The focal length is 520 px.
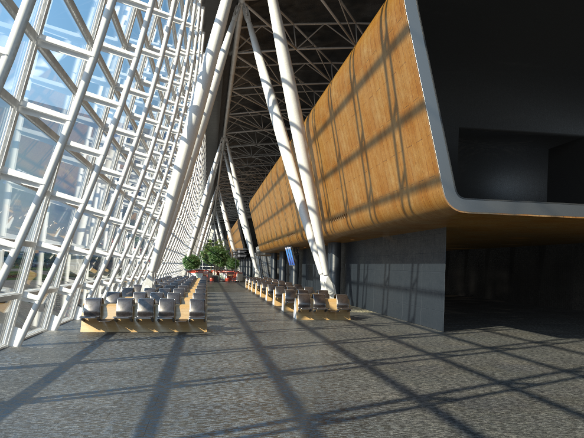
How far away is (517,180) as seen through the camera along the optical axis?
67.2 ft

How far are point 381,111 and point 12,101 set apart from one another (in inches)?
340

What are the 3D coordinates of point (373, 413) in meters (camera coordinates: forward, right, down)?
(6.29, 1.02, 2.43)

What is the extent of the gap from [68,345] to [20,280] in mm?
1693

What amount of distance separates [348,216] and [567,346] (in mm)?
8328

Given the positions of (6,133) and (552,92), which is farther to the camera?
(552,92)

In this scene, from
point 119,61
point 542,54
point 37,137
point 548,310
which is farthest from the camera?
point 548,310

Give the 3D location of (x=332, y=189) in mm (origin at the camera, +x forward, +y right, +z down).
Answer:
(19991, 1522, -1087)

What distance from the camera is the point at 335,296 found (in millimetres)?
18216

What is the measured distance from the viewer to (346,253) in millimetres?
25691

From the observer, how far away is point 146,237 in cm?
2710

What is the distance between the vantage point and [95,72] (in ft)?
40.9

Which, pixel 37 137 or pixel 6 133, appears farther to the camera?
pixel 37 137

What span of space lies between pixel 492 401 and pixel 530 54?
13.0m

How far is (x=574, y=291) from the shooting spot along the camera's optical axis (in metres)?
24.7

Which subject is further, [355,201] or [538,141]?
[538,141]

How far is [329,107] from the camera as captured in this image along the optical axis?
59.7ft

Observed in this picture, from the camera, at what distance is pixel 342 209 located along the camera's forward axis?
19191 mm

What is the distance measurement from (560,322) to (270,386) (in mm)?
14837

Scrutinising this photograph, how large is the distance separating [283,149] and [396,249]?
8.30 meters

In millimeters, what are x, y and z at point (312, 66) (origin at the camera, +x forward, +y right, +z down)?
(42810, 1632, -11922)

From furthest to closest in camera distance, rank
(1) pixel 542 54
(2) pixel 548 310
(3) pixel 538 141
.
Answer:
(2) pixel 548 310
(3) pixel 538 141
(1) pixel 542 54

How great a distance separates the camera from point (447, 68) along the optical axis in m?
17.6
